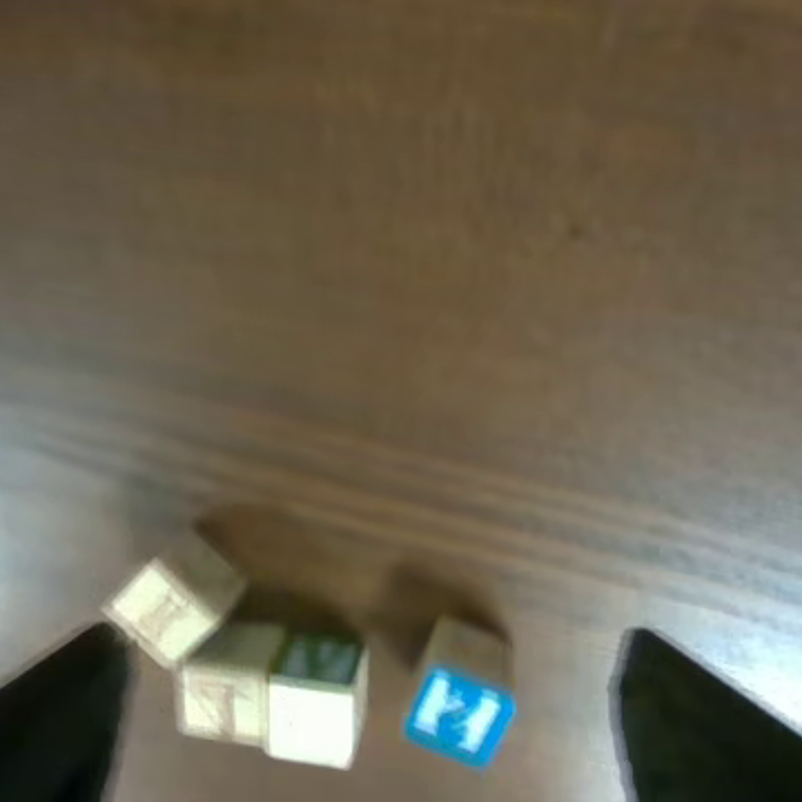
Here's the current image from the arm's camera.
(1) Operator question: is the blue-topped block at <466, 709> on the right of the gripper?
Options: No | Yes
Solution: Yes
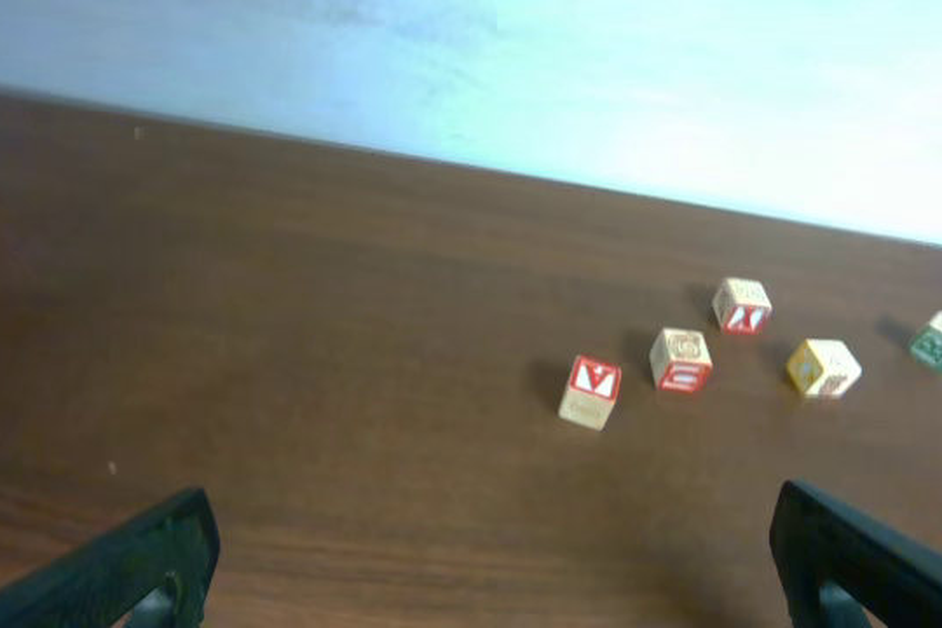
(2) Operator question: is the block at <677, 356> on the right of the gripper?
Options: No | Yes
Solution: Yes
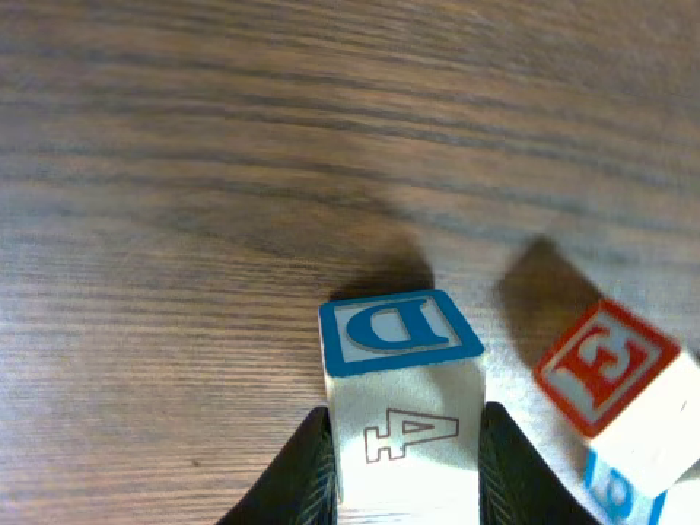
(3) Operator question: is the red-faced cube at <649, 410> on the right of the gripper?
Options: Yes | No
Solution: Yes
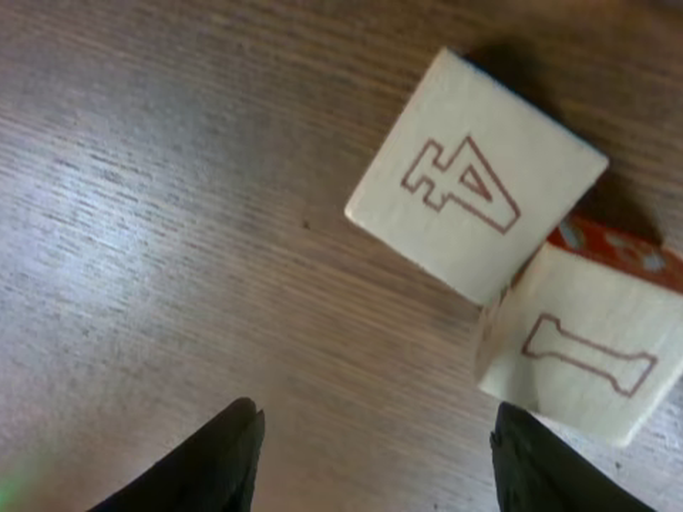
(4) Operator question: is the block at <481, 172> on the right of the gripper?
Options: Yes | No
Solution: Yes
